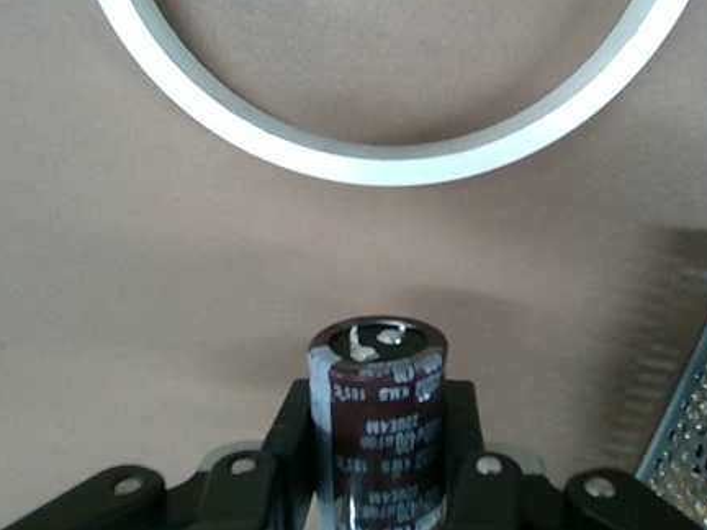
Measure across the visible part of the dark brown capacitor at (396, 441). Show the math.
True span ≈ 2.6 cm
Opposite edges: (318, 441), (442, 441)
Apparent span = 442 − 318 = 124 px
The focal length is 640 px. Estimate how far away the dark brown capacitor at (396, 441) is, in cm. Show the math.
Depth = focal length × true span / apparent span = 640 × 2.6 / 124 = 13.4 cm
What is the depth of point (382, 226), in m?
0.192
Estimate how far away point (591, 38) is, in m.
0.180
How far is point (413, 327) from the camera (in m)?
0.146
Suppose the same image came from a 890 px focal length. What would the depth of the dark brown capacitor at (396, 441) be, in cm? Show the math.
Depth = focal length × true span / apparent span = 890 × 2.6 / 124 = 18.7 cm
